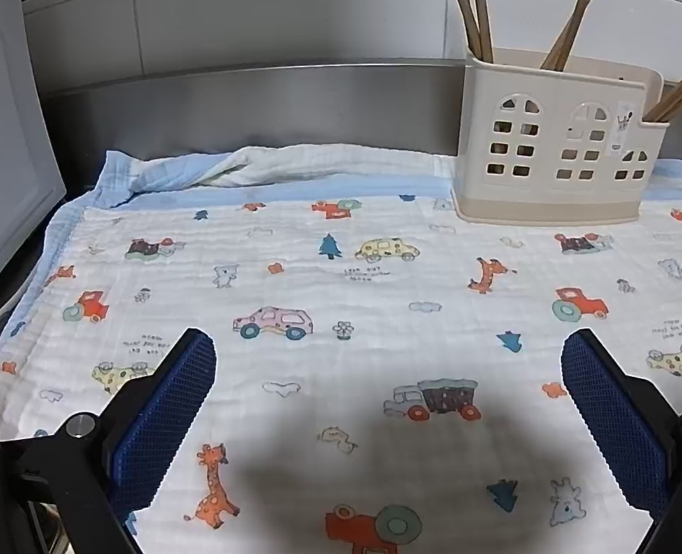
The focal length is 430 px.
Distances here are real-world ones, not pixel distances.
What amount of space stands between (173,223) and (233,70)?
15.9 cm

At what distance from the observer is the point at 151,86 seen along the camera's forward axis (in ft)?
1.269

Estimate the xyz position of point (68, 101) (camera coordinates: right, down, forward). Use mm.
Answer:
(-321, -183, 395)

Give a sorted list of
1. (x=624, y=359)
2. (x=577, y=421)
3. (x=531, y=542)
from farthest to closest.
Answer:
(x=624, y=359) → (x=577, y=421) → (x=531, y=542)

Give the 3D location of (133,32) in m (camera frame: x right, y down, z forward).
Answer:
(-0.233, -0.249, 0.370)

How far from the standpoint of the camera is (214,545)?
17.6 cm

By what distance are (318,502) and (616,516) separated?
153 mm

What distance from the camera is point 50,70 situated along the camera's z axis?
39.0 cm

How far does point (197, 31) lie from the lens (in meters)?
0.374

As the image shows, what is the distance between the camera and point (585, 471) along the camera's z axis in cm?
18.8

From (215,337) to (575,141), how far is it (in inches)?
12.19

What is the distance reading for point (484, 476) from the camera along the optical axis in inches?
7.77

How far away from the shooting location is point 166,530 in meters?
0.179

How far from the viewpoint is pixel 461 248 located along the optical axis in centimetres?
33.7

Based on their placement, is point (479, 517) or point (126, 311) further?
point (126, 311)

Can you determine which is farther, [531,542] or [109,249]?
[109,249]

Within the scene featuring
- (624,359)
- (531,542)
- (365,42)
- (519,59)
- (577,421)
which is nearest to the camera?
(531,542)

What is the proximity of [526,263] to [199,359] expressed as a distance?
0.931 ft

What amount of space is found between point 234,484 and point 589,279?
28.5 cm

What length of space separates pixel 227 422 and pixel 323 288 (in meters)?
0.121

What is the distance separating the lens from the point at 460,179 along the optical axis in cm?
36.3

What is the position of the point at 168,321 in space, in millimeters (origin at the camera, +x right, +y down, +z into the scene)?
(-123, 35, 289)
